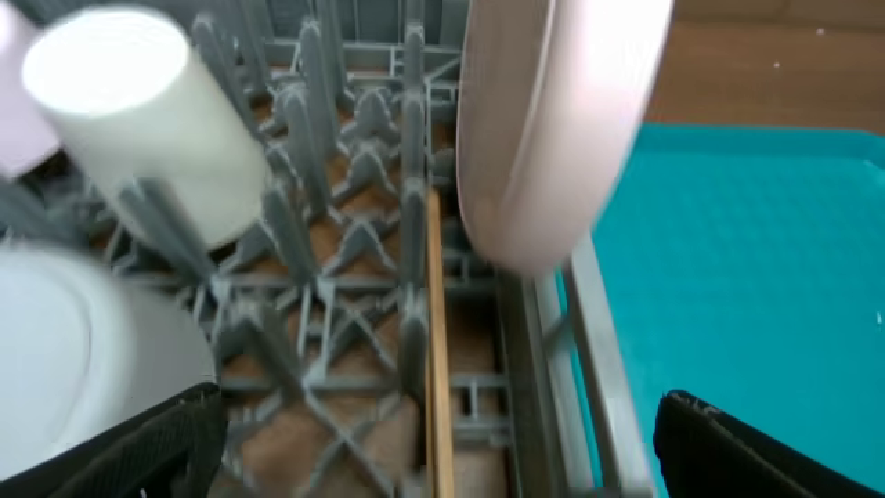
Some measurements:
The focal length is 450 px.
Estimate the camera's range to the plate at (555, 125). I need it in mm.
Around 115 mm
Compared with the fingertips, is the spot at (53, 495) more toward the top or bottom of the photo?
Bottom
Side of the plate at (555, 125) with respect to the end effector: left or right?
Right
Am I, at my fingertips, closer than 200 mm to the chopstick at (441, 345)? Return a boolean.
True
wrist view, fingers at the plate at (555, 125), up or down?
Up
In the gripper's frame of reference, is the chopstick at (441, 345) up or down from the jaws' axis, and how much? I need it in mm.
Down 50 mm
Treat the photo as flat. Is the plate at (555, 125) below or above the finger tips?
Above
